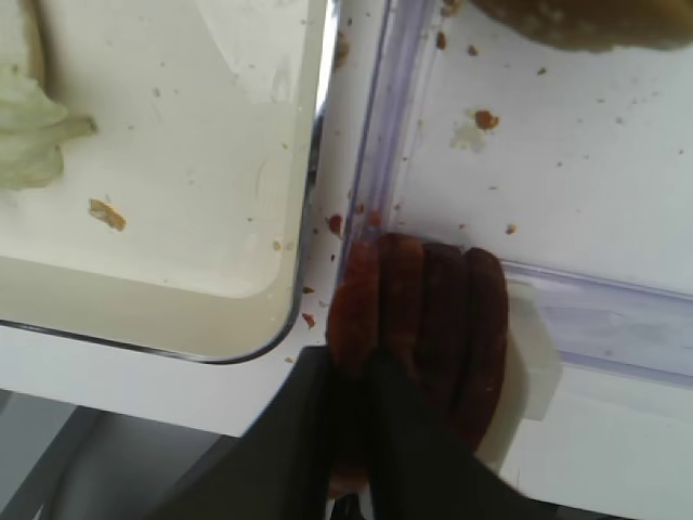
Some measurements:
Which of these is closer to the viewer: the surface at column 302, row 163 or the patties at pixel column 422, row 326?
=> The patties at pixel column 422, row 326
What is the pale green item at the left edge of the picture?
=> It is a piece of leafy food that looks like lettuce.
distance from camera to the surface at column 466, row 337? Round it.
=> 0.13m
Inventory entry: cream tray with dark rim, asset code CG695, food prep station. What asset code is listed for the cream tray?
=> The asset code listed is CG695.
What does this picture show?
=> It shows a close-up view from above of a gripper near reddish-brown food pieces, beside a cream tray on a crumb-covered white surface.
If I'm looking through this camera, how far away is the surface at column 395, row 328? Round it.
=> 0.13m
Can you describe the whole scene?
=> A white surface scattered with crumbs holds a cream tray with a dark rim on the left and a clear plastic-edged compartment on the right. Pale green leafy food lies in the tray, and a rounded brown item is partly visible at the top right. Dark, blurry gripper fingers reach in from the bottom toward a row of reddish-brown pieces.
